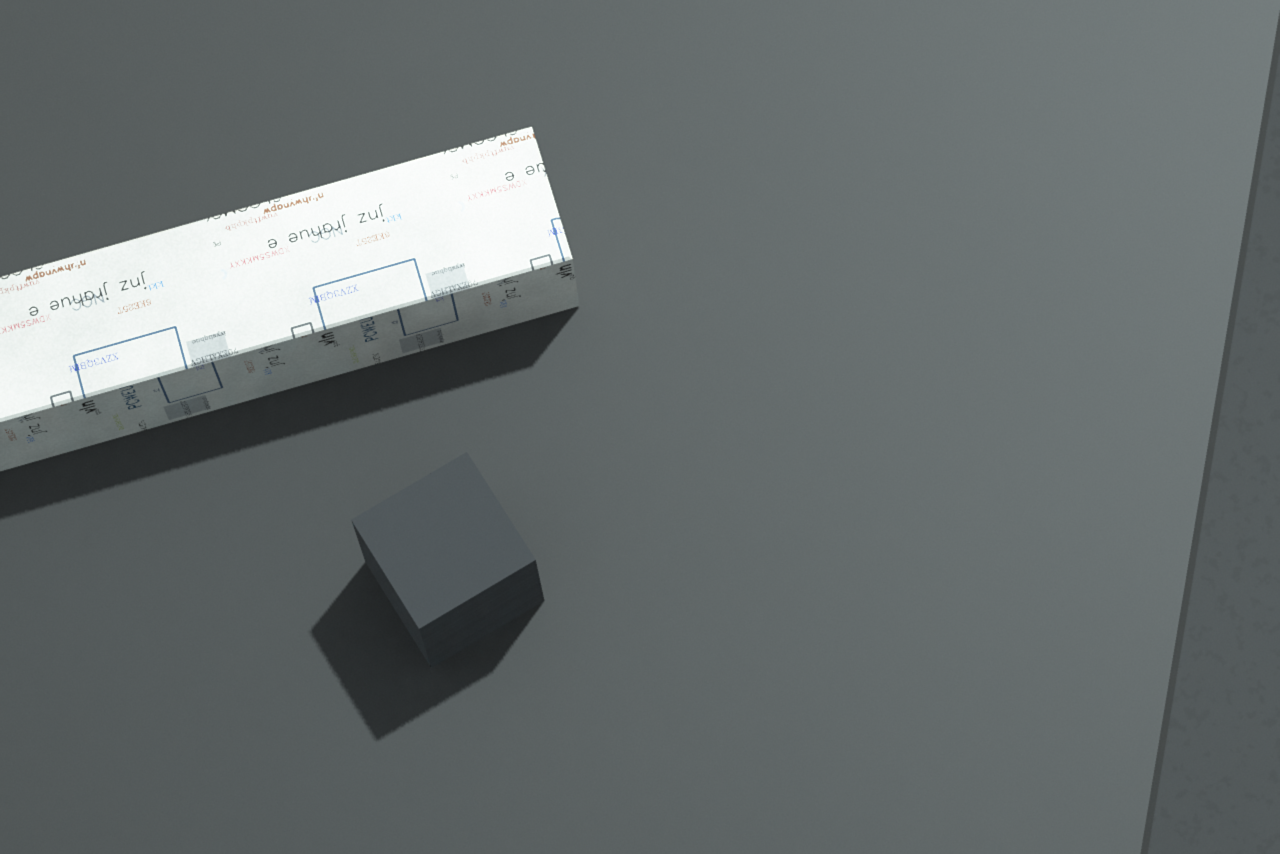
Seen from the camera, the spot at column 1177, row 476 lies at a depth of one thousand one hundred fifty-eight millimetres.
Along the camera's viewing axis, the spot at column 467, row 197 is one thousand one hundred fifty-seven millimetres out.
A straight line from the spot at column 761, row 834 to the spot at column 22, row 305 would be two hundred fifty-one millimetres long.
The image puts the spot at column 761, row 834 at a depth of one thousand one hundred twenty-eight millimetres.
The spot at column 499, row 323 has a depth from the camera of one thousand one hundred seventy-eight millimetres.
